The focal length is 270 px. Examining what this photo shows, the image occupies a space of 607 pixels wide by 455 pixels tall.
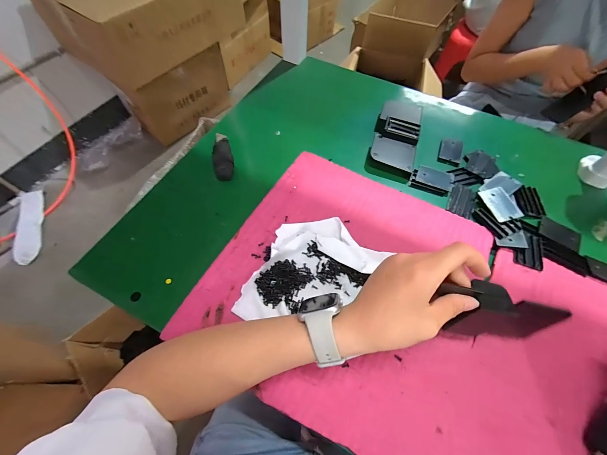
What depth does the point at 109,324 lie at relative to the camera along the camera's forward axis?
0.854 metres

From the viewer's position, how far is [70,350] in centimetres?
76.5

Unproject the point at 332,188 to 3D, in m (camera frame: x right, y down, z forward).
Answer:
(0.045, -0.060, 0.410)

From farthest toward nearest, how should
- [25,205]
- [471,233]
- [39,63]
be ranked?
[25,205] → [39,63] → [471,233]

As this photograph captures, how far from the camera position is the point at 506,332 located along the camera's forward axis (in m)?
0.310

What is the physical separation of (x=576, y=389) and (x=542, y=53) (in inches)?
26.17

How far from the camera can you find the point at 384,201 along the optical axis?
399 mm

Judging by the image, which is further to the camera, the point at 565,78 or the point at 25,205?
the point at 25,205

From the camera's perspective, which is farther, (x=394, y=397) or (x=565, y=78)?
(x=565, y=78)

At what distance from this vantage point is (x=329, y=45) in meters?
1.995

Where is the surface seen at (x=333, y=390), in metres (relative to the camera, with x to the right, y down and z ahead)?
(0.031, 0.172, 0.282)

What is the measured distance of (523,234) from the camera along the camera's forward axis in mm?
369

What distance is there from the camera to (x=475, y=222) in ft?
1.268

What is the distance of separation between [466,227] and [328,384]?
285 mm

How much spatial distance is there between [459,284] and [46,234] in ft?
5.026

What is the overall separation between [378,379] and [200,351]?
7.47 inches

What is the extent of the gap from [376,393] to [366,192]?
0.261 m

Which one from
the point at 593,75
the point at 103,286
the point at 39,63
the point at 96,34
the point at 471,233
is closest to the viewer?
the point at 103,286

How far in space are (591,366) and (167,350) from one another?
458 millimetres

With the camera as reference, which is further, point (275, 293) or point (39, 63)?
point (39, 63)

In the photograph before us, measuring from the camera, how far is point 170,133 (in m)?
1.431

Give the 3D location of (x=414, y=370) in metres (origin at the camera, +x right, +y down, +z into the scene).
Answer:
(0.122, 0.157, 0.292)

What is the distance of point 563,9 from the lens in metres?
0.576
